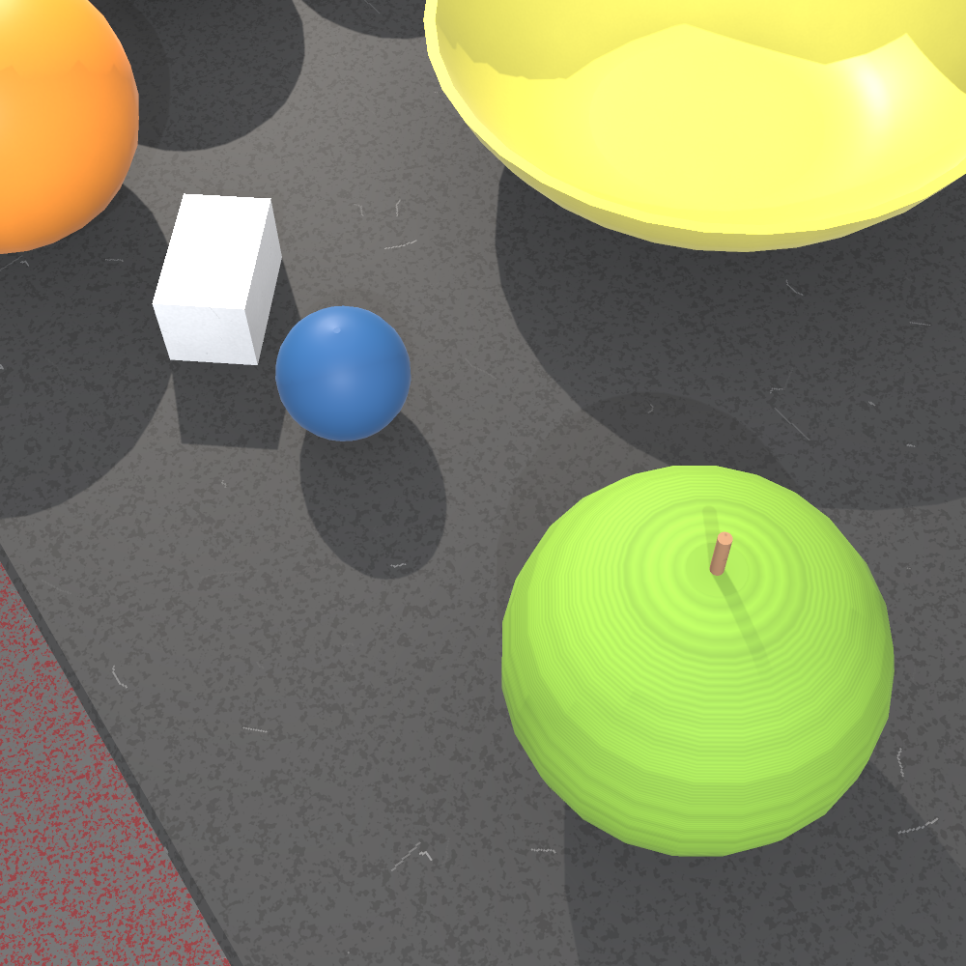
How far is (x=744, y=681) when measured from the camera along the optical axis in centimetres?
22.5

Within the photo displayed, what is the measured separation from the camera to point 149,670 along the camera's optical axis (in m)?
0.30

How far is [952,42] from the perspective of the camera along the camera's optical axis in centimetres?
37.1

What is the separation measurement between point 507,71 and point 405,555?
15.0 cm

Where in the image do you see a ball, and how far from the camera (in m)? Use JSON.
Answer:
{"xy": [343, 373], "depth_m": 0.305}

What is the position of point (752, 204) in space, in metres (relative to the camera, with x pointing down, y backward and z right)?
(-0.075, -0.366, 0.072)

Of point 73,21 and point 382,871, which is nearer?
point 382,871

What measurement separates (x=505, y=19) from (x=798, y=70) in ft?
0.28

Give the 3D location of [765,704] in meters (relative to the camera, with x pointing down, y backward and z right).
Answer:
(0.036, -0.225, 0.046)

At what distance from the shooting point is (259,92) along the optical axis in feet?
1.30

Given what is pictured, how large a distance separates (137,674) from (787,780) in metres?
0.14

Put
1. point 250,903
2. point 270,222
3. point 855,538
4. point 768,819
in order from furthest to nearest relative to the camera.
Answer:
1. point 270,222
2. point 855,538
3. point 250,903
4. point 768,819

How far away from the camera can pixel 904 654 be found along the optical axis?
29.7 centimetres

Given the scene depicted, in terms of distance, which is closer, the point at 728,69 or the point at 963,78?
the point at 963,78

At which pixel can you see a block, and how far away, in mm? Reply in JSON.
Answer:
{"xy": [218, 279], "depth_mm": 330}

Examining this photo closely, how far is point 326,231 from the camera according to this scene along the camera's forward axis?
367mm

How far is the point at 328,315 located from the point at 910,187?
0.493 feet

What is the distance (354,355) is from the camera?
306 millimetres

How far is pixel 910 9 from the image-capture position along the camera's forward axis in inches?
15.09
